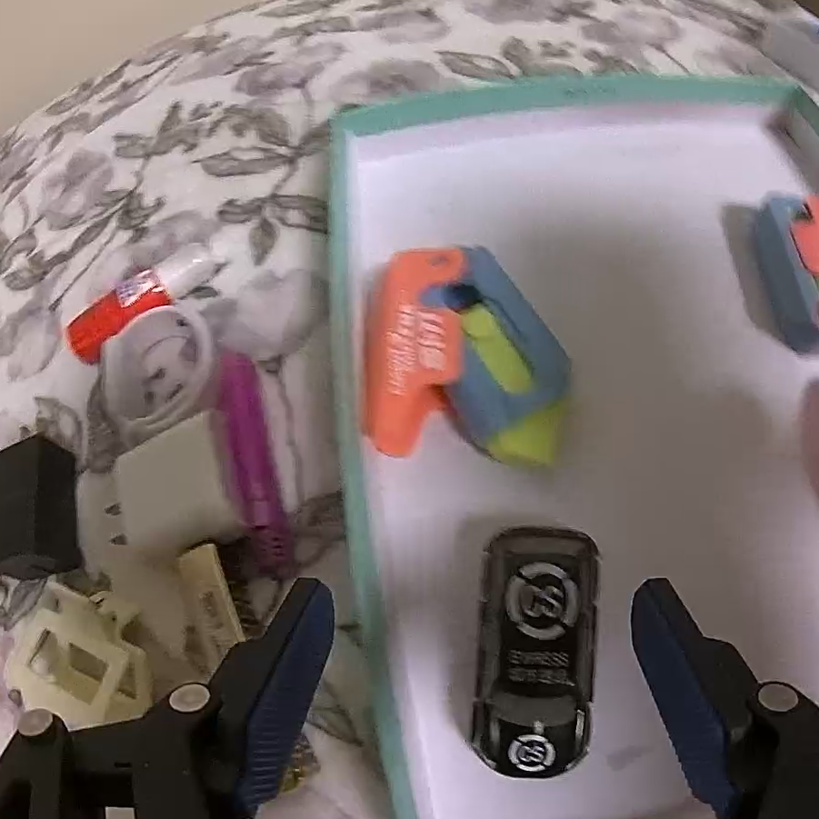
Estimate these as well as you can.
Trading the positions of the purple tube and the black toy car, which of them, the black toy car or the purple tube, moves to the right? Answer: the purple tube
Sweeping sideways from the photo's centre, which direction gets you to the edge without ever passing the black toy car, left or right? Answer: left
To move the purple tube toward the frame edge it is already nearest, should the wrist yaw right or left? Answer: right
